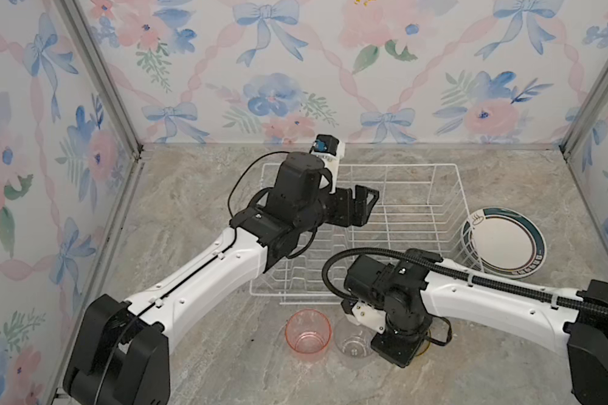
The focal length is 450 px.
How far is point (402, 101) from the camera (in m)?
1.159
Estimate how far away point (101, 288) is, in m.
0.994
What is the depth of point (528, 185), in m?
1.151
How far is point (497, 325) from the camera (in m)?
0.538
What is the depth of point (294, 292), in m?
0.958
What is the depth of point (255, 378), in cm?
85.2
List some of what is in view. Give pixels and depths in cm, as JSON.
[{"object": "pink plastic cup", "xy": [307, 331], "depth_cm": 90.1}]
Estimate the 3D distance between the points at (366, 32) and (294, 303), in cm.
61.3
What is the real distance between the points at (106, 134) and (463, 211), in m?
0.882
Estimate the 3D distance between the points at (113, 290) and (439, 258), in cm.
71.5
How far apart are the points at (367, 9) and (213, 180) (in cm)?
55.1
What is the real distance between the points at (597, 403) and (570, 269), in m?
0.579
